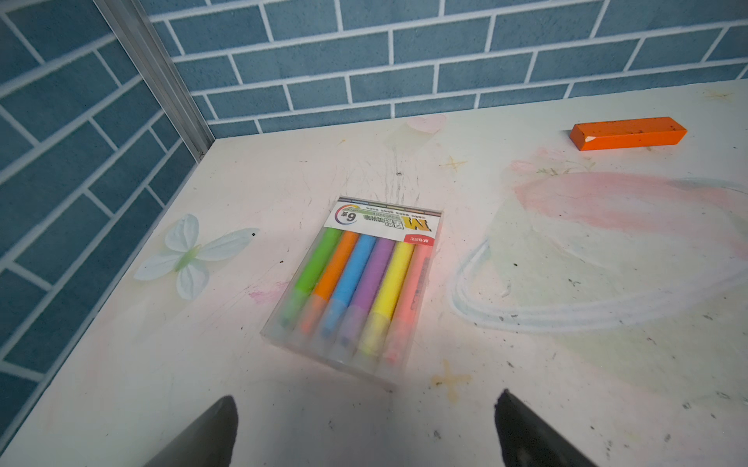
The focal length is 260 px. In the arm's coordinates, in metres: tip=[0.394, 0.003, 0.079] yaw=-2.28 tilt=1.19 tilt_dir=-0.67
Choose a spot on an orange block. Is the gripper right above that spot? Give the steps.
Orange block: at (643, 132)
Where the gripper would land: (380, 431)
Gap right in the picture ≈ 0.272 m
Gap up in the picture ≈ 0.230 m
Picture right, in the arm's axes = (cos(yaw), sin(yaw)) = (cos(-2.28), sin(-2.28)) = (-0.651, -0.759)
Picture up, in the arm's axes = (-sin(yaw), cos(yaw)) = (0.759, -0.651)
Move = gap right × picture right + gap up × picture up = 0.272 × (-0.651, -0.759) + 0.230 × (0.759, -0.651) = (-0.003, -0.356) m
Target = tip + move = (0.394, 0.003) + (-0.003, -0.356) = (0.391, -0.353) m
Length of the move = √((-0.003)² + (-0.356)²) = 0.356 m
Lined up (within 0.02 m)? 0.356 ≥ 0.02, so no
